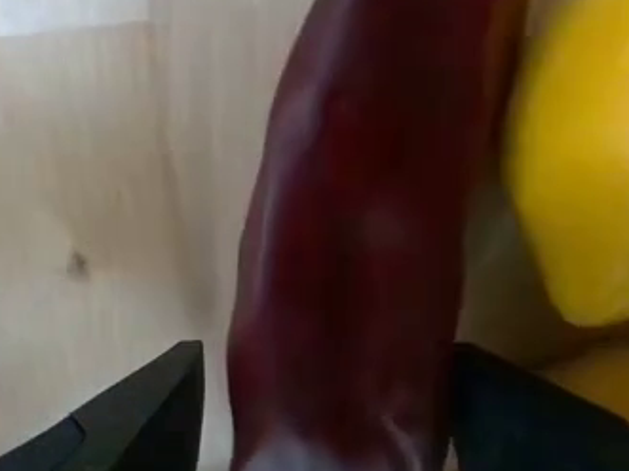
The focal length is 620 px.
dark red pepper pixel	(x=350, y=274)
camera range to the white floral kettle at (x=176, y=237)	can't see any white floral kettle
